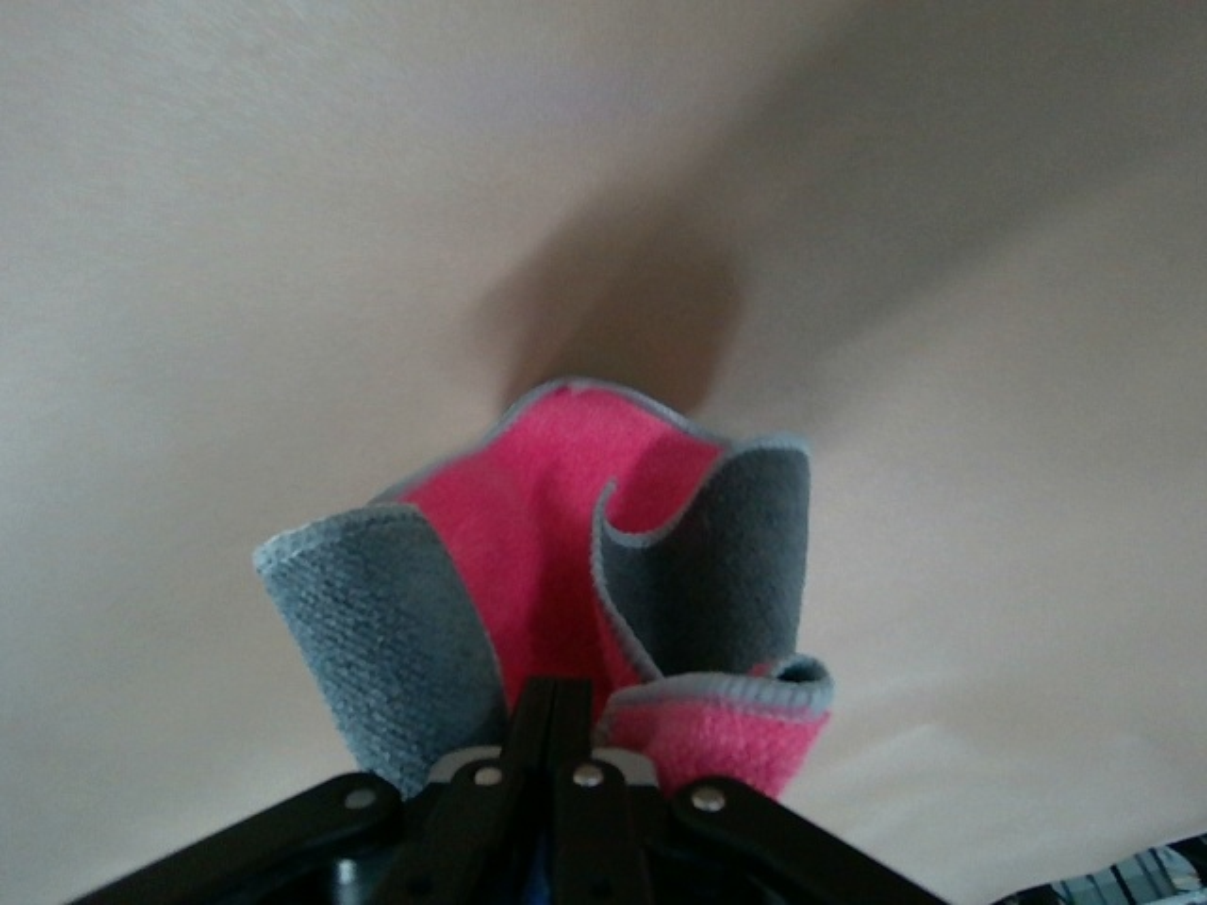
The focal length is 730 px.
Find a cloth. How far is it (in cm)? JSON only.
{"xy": [610, 545], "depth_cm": 20.9}
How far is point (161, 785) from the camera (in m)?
0.443
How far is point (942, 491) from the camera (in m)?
0.309
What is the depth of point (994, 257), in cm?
24.1
